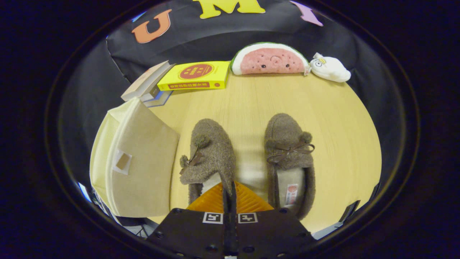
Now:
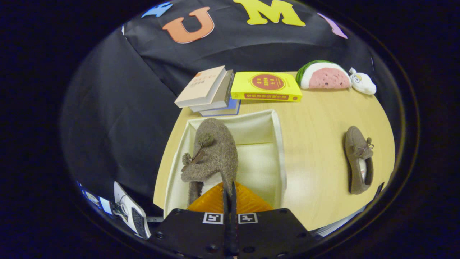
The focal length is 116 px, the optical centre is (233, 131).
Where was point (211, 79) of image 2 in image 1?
[149, 74]
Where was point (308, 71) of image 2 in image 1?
[240, 54]
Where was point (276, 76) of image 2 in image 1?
[208, 65]
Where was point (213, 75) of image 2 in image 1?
[153, 70]
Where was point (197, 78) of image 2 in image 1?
[145, 73]
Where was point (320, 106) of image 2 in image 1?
[251, 91]
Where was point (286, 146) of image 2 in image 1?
[186, 135]
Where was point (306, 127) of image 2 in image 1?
[216, 115]
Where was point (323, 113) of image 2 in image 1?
[251, 99]
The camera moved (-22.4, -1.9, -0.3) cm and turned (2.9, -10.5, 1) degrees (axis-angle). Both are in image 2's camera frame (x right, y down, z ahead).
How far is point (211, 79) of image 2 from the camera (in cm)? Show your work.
Match in image 1: (149, 74)
Lens distortion: too large to triangulate
Depth ≈ 44.4 cm
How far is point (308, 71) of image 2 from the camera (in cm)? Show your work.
Match in image 1: (240, 54)
Lens distortion: too large to triangulate
Depth ≈ 33.7 cm
